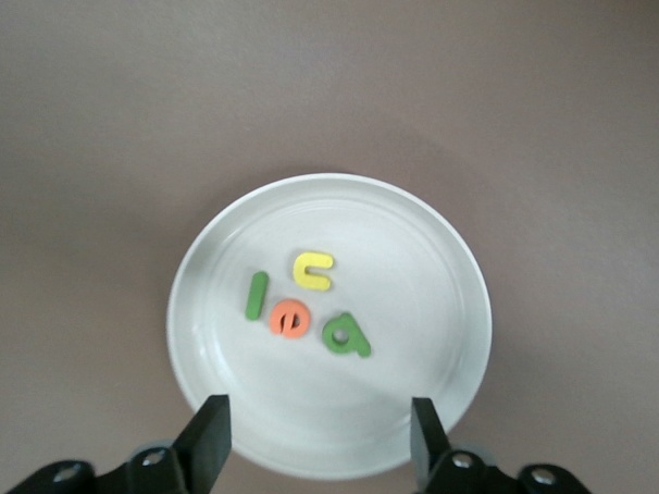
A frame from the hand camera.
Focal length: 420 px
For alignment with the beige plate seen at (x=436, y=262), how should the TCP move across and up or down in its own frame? 6.5 cm right, then 4.8 cm up
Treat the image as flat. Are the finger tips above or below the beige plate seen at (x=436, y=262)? below
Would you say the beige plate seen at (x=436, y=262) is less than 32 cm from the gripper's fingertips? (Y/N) Y
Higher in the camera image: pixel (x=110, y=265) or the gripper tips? pixel (x=110, y=265)
